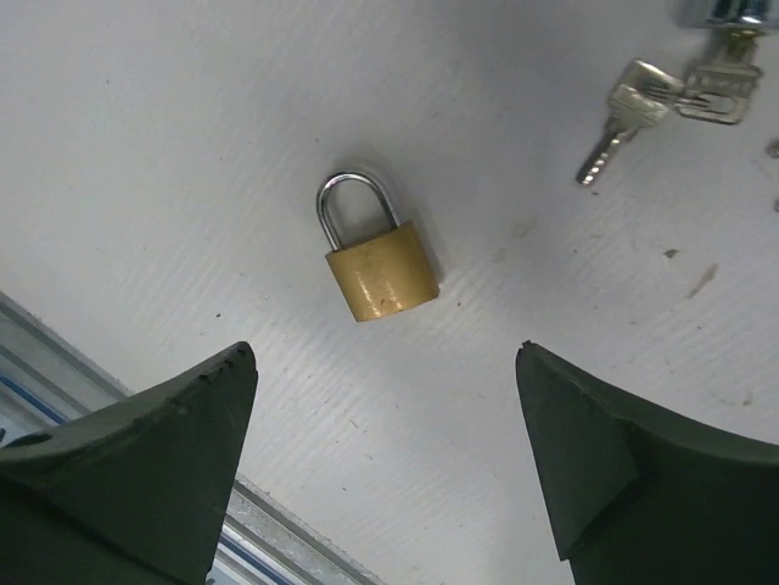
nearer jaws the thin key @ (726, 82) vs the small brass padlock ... small brass padlock
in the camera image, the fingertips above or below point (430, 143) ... below
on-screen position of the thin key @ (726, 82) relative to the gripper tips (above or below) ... above
